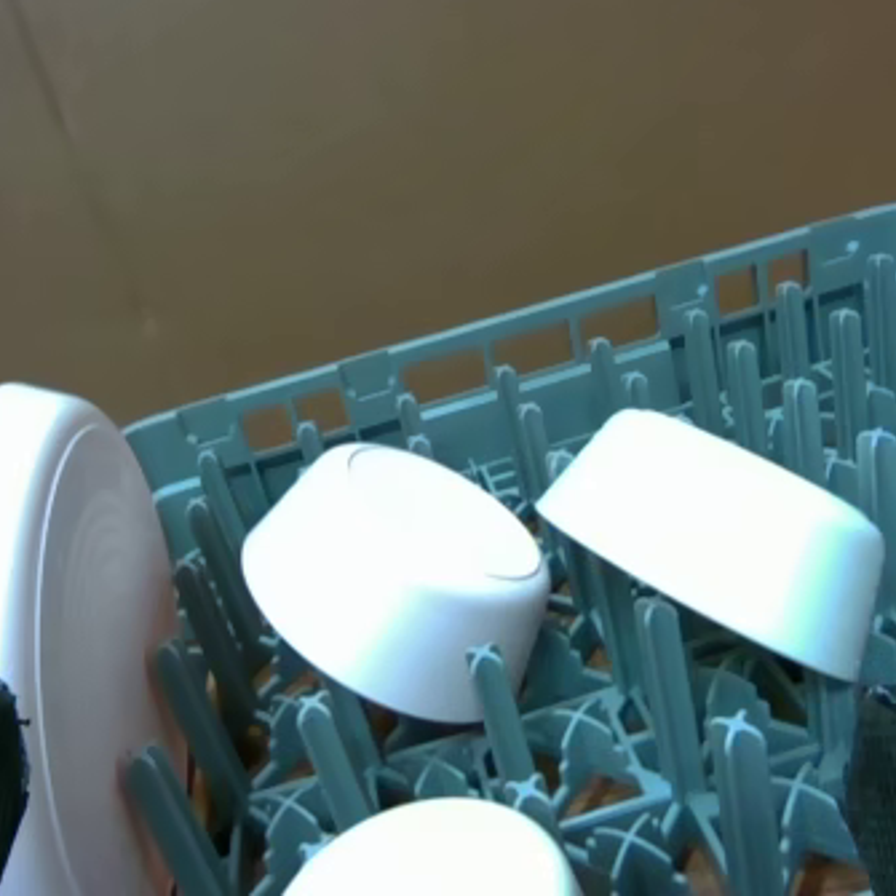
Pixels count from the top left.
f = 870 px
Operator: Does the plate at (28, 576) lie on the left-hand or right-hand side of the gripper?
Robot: Left.
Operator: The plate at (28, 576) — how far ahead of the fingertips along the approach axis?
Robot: 11.6cm.
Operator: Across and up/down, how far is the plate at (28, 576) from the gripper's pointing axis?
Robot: Left 10.8cm, down 6.3cm.
